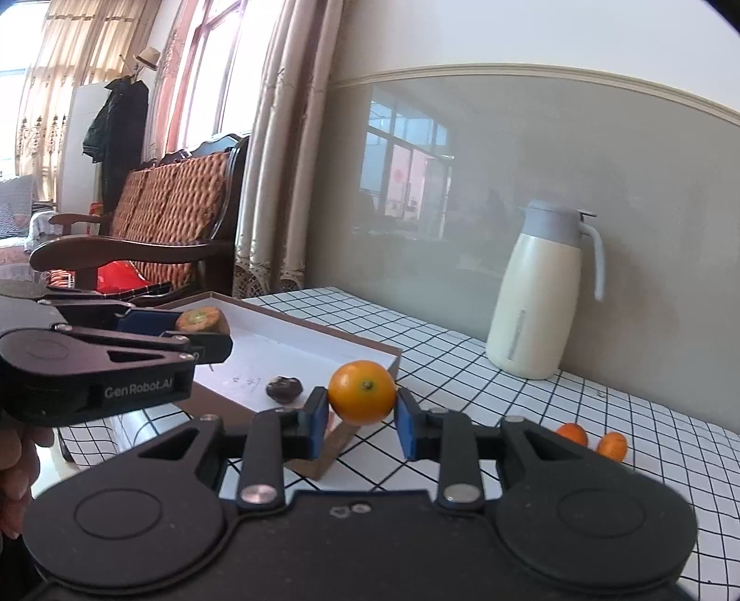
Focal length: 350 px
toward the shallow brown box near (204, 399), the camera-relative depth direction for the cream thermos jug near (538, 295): closer
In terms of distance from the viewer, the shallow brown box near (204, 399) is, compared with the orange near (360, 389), farther.
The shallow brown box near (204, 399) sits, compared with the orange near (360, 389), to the left in the photo.
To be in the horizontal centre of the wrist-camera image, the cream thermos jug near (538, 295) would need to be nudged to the left.
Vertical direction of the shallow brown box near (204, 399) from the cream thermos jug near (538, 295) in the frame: down
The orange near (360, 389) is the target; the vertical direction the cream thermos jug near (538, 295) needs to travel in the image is down.
